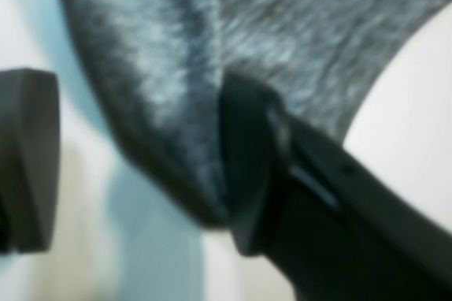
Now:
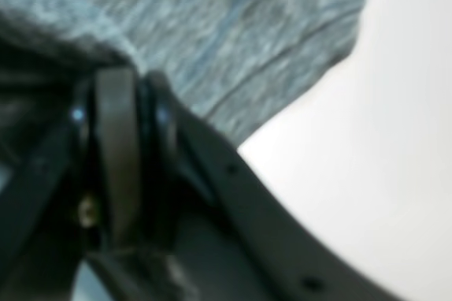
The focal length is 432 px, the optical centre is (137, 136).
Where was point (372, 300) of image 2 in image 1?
on the gripper
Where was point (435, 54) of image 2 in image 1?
out of view
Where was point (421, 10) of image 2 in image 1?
out of view
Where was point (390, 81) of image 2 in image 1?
out of view
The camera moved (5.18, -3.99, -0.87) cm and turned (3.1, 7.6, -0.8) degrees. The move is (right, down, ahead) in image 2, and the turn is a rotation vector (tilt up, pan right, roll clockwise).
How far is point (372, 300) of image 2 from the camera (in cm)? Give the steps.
Same point in image 1: it moves with the camera, so can't triangulate
Depth by eye ≈ 5.4 cm
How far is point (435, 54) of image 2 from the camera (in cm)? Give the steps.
Same point in image 1: out of view, so can't triangulate
Depth by eye ≈ 21.1 cm
